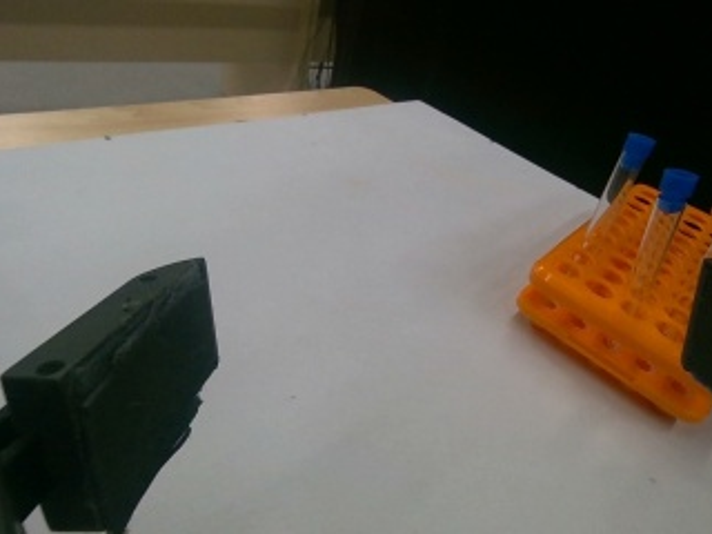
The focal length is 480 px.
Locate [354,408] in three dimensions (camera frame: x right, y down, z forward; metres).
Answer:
(0.000, 0.070, 0.241)

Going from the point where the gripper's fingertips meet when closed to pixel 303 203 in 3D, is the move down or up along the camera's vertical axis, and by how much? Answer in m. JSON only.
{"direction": "up", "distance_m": 0.056}

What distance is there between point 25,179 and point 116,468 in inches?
13.38

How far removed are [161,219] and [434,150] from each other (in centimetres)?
30.5

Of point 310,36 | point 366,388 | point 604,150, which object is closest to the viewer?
point 366,388

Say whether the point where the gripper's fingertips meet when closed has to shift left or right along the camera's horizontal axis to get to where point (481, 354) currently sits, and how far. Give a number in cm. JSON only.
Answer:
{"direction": "right", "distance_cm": 5.6}

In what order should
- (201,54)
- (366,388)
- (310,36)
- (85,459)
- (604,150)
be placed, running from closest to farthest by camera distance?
1. (85,459)
2. (366,388)
3. (604,150)
4. (201,54)
5. (310,36)

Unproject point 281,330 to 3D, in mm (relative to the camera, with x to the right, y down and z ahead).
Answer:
(-40, 35, 272)

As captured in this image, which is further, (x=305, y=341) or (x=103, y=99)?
(x=103, y=99)

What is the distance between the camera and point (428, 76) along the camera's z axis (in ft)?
4.644

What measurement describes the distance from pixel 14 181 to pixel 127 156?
77 mm

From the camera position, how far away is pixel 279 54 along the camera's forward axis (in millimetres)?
1795

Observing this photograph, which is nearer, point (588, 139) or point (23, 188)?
point (23, 188)

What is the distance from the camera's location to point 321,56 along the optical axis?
73.82 inches

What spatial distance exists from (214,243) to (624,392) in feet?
0.900

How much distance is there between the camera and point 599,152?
107.2cm

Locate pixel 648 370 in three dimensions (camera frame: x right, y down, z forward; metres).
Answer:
(0.171, 0.061, 0.267)

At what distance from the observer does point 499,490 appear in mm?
218

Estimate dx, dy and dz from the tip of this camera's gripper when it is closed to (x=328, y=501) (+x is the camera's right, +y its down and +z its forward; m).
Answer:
(-0.031, 0.091, 0.090)

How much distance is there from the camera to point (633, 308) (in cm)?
27.3

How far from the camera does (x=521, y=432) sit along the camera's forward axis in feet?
0.808

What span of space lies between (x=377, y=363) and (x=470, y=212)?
212mm

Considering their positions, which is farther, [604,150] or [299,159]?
[604,150]

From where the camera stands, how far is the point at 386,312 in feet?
0.986

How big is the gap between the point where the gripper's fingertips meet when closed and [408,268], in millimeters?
232

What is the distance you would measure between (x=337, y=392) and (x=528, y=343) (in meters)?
0.133

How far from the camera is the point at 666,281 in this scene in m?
0.305
